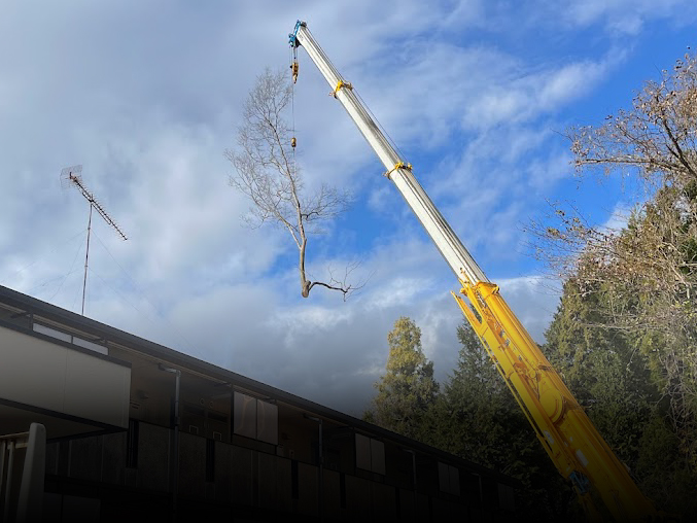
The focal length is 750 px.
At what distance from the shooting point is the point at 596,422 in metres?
38.4

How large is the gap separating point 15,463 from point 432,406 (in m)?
34.3

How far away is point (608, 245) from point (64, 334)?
13.2m

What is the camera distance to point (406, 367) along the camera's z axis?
152 ft

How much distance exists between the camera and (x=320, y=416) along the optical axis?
19.6 meters

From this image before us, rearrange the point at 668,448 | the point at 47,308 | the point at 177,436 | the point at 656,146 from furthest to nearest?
the point at 668,448 → the point at 656,146 → the point at 177,436 → the point at 47,308

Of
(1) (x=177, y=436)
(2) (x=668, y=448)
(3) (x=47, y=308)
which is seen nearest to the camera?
(3) (x=47, y=308)

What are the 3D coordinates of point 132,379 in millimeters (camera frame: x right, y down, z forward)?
(-4444, 2423, 15455)

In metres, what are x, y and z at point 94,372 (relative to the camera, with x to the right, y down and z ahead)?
(-4.06, 1.77, 11.99)

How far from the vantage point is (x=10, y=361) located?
10.5 metres

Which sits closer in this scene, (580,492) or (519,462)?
(580,492)

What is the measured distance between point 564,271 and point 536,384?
6.03 m

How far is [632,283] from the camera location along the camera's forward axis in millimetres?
19739

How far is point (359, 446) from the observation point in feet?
67.3

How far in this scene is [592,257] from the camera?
19.4m

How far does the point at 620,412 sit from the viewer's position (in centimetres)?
3806

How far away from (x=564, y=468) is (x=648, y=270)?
7.12 m

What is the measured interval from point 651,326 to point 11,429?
50.1ft

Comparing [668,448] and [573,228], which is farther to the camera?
[668,448]

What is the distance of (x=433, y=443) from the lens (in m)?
42.6

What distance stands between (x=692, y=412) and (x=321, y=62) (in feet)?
45.8

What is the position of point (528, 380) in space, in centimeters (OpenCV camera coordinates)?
(346, 228, 1444)

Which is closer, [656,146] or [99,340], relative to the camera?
[99,340]
